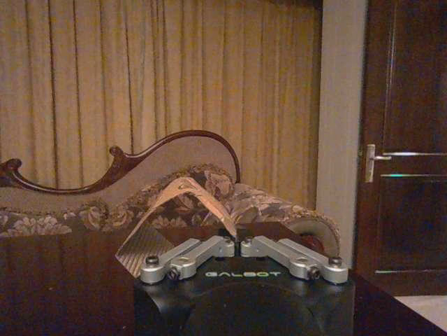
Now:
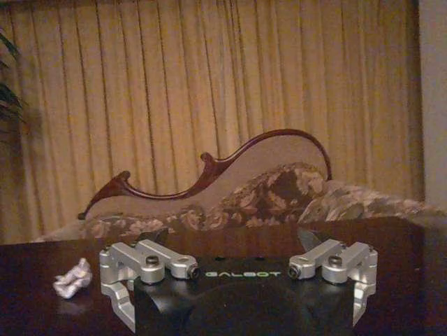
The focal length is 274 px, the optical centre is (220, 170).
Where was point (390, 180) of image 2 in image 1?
[291, 186]
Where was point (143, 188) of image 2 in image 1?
[39, 180]
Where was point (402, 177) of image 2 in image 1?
[301, 184]
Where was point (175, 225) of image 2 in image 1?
[72, 222]
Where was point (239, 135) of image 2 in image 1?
[155, 131]
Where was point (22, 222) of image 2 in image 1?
out of view
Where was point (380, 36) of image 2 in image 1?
[292, 55]
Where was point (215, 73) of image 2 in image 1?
[134, 63]
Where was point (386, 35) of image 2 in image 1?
[297, 56]
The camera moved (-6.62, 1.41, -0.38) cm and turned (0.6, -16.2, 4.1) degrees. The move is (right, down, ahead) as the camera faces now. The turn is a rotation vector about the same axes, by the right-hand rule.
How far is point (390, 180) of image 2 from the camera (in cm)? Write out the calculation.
Match in image 1: (291, 186)
Lens distortion: small
Without the rotation = (291, 186) rotated by (-0.6, 16.2, -4.1) degrees = (384, 182)
Parallax in x = 384 - 390 = -6 px, too small to triangulate
Estimated depth ≈ 233.4 cm
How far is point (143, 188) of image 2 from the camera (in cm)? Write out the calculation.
Match in image 1: (39, 180)
Lens distortion: small
Without the rotation = (39, 180) rotated by (-0.6, 16.2, -4.1) degrees = (136, 190)
Parallax in x = 136 - 143 = -7 px, too small to triangulate
Estimated depth ≈ 237.1 cm
